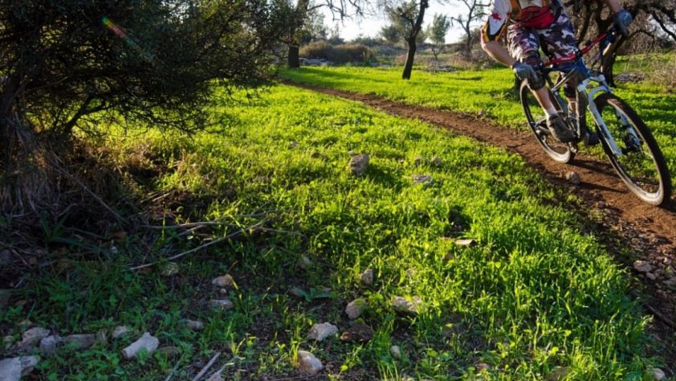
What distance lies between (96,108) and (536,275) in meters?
3.38

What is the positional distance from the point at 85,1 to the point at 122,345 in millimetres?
1961

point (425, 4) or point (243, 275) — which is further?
point (425, 4)

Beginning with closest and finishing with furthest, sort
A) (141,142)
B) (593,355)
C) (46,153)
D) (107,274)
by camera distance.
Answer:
(593,355) → (107,274) → (46,153) → (141,142)

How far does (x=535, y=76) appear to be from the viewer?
4.97 m

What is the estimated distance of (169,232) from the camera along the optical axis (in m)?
3.65

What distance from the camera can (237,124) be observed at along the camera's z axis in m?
7.10

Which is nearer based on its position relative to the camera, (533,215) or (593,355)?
(593,355)

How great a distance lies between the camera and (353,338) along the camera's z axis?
2.75 metres

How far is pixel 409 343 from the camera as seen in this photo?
2743 millimetres

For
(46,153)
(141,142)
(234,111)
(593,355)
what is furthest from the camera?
(234,111)

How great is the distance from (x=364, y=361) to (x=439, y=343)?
0.44m

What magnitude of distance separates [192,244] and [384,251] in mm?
1324

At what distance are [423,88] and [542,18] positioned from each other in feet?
33.1

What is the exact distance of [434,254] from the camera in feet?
11.6

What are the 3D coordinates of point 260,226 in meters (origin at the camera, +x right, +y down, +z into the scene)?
(-0.55, 0.26, 3.75)

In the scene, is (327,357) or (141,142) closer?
(327,357)

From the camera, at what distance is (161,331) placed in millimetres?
2756

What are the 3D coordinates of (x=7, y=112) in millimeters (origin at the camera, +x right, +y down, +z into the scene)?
(-2148, -512, 3505)

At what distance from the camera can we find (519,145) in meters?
7.38

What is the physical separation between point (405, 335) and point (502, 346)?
527 millimetres

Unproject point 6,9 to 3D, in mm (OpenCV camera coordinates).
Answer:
(-1849, -1019, 2980)

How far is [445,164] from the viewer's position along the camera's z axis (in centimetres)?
584
